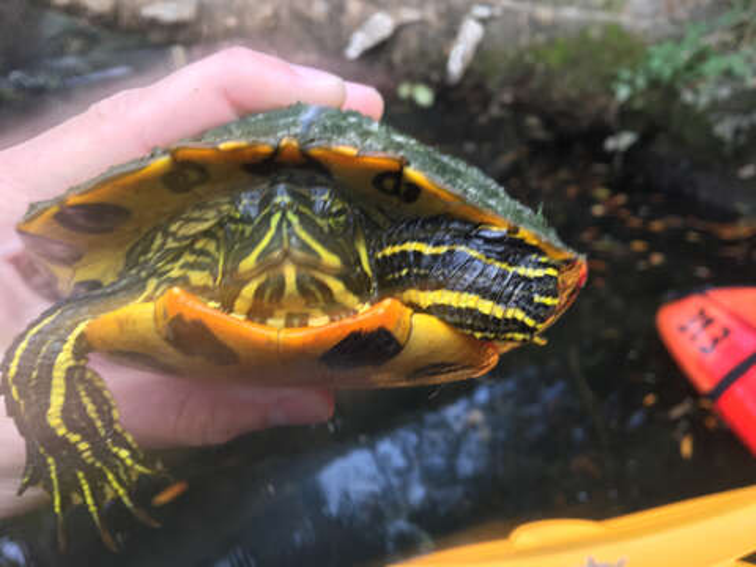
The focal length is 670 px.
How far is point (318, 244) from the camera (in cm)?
15.7
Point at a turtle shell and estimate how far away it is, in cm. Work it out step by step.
Location: (263, 147)
Edge pixels: (27, 213), (537, 213)
Size in pixels = 537 - 27 = 510 px
True size ≈ 12.5 cm
Depth = focal length × true size / size in pixels = 670 × 12.5 / 510 = 16.4 cm
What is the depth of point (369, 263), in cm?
17.1
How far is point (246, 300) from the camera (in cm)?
15.3
